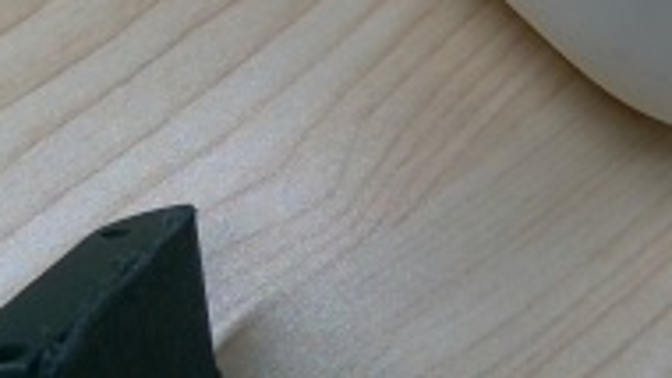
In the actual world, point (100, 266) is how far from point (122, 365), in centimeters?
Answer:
1.1 centimeters
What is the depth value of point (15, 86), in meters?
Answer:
The depth is 0.135 meters.
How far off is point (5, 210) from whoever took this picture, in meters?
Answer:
0.124 meters or so.
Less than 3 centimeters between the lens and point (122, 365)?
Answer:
no
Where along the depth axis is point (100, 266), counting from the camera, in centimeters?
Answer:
The camera is 8.1 centimeters from point (100, 266).
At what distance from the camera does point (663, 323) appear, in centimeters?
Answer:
The camera is 10.3 centimeters from point (663, 323).
